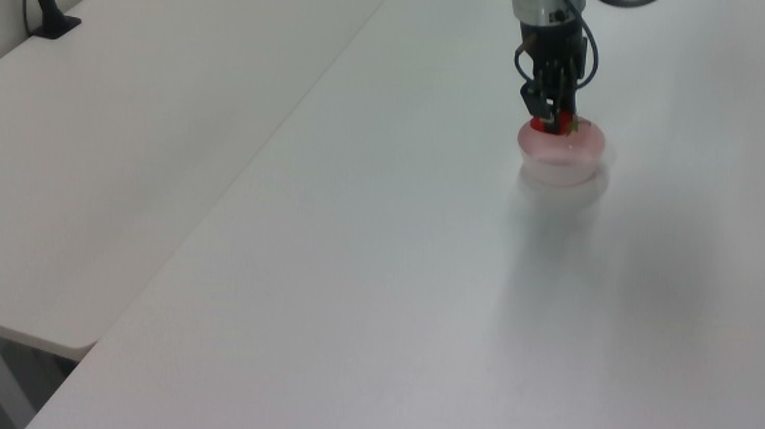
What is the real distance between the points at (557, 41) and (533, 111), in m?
0.107
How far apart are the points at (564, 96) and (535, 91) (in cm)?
10.9
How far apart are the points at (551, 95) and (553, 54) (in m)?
0.070
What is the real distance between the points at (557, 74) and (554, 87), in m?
0.021
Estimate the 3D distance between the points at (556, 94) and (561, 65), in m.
0.037
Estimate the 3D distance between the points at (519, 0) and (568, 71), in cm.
14.6
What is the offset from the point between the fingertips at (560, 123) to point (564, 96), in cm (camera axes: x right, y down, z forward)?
0.4, -3.5, -0.5
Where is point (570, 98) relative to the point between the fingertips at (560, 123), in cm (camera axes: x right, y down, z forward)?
1.2, -3.3, -1.0
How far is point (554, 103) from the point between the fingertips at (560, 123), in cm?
6.6
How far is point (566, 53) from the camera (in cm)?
96.4
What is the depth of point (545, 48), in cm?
95.9
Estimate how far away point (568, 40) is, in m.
0.954
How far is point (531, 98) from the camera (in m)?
0.982
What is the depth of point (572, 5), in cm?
92.2
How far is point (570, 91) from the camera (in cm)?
106.1
